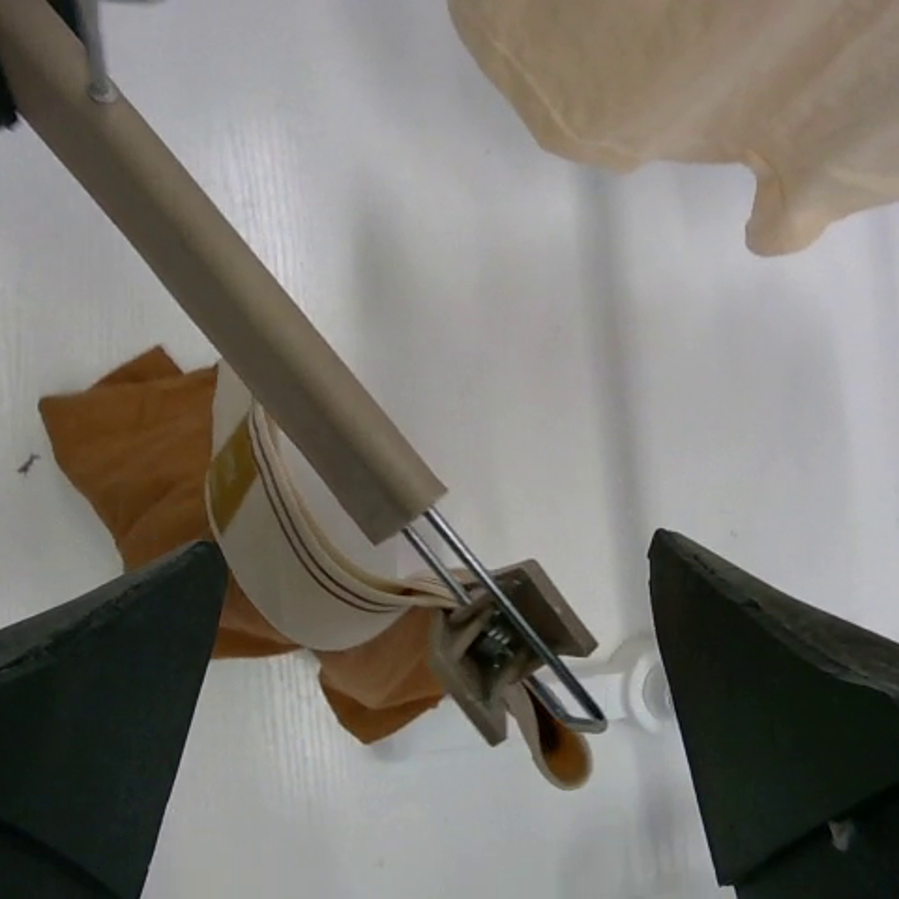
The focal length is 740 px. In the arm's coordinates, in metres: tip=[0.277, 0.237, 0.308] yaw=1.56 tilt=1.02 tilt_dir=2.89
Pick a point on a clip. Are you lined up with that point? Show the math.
Clip: pixel (495, 656)
Going straight down, the gripper lands at: (269, 539)
Offset right in the picture ≈ 0.015 m
Offset up in the picture ≈ -0.022 m
Picture right, in the arm's axes = (cos(yaw), sin(yaw)) = (cos(1.56), sin(1.56)) = (0.011, 1.000)
Picture up, in the arm's axes = (-sin(yaw), cos(yaw)) = (-1.000, 0.011)
Move = offset right * picture right + offset up * picture up = 0.015 * (0.011, 1.000) + (-0.022) * (-1.000, 0.011) = (0.022, 0.015) m
New position = tip + move = (0.277, 0.237) + (0.022, 0.015) = (0.299, 0.252) m
Length of the move = sqrt(0.022^2 + 0.015^2) = 0.027 m
Lined up (within 0.02 m)? 0.027 >= 0.02, so no
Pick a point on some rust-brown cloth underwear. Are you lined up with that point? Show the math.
Rust-brown cloth underwear: pixel (124, 463)
Going straight down, the gripper lands at: (269, 539)
Offset right in the picture ≈ -0.074 m
Offset up in the picture ≈ 0.039 m
Picture right, in the arm's axes = (cos(yaw), sin(yaw)) = (cos(1.56), sin(1.56)) = (0.011, 1.000)
Picture up, in the arm's axes = (-sin(yaw), cos(yaw)) = (-1.000, 0.011)
Move = offset right * picture right + offset up * picture up = -0.074 * (0.011, 1.000) + 0.039 * (-1.000, 0.011) = (-0.040, -0.074) m
New position = tip + move = (0.277, 0.237) + (-0.040, -0.074) = (0.237, 0.163) m
Length of the move = sqrt((-0.040)^2 + (-0.074)^2) = 0.084 m
Lined up (within 0.02 m)? 0.084 >= 0.02, so no
